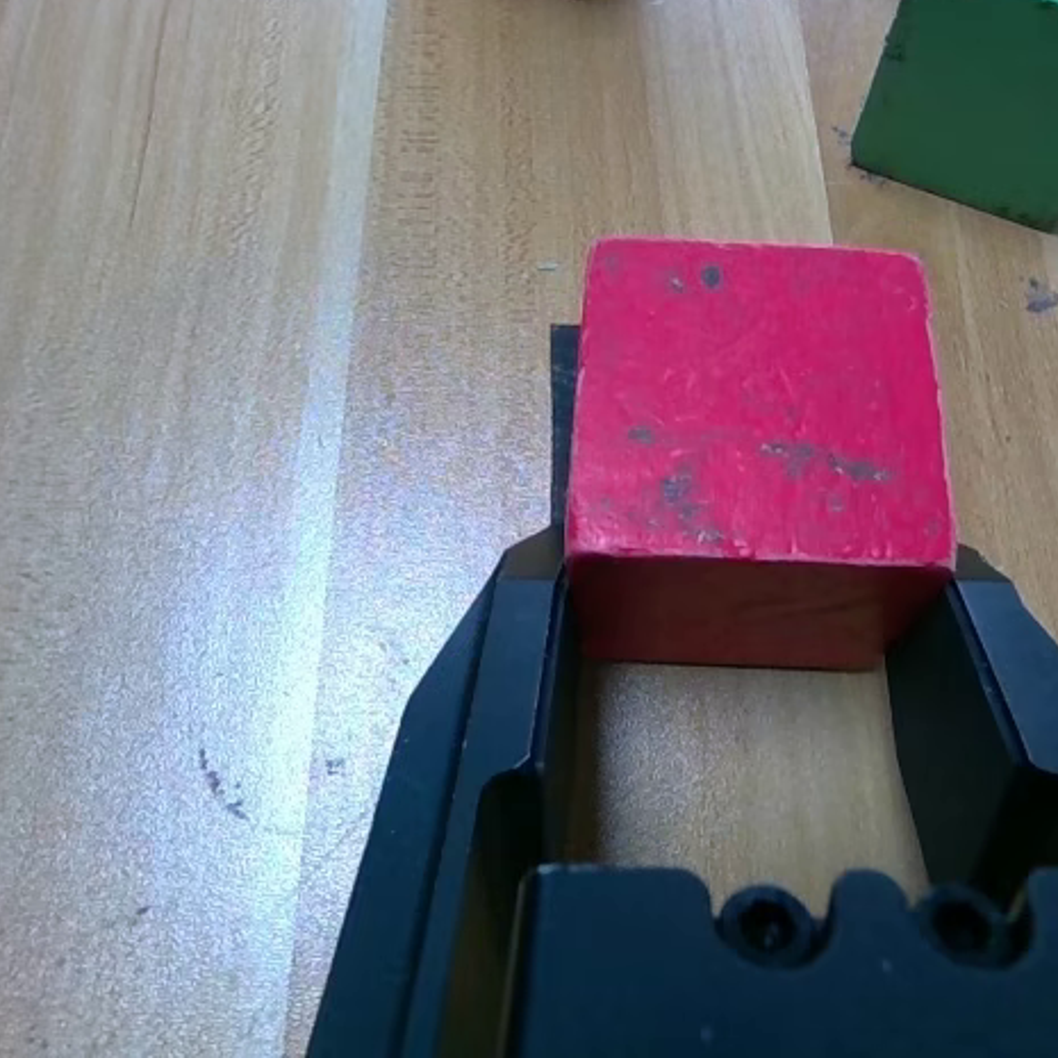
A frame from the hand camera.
The z-distance from the camera to the red block is four inches.
